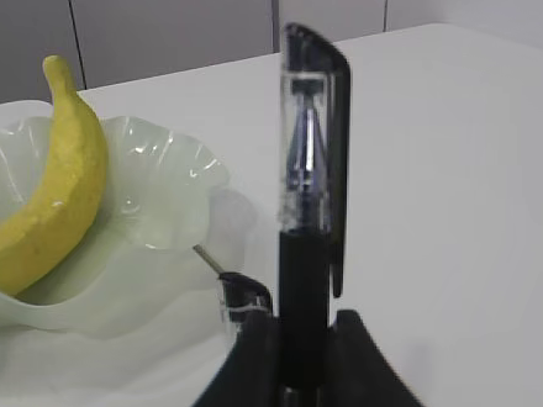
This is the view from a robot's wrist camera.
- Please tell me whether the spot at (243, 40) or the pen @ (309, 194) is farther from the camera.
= spot at (243, 40)
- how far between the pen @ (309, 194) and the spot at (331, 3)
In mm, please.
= 1169
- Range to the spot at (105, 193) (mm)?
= 446
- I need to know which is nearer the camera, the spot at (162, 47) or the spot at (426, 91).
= spot at (426, 91)
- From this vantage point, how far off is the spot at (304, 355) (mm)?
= 107
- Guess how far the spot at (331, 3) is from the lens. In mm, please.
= 1200
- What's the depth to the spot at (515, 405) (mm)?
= 288
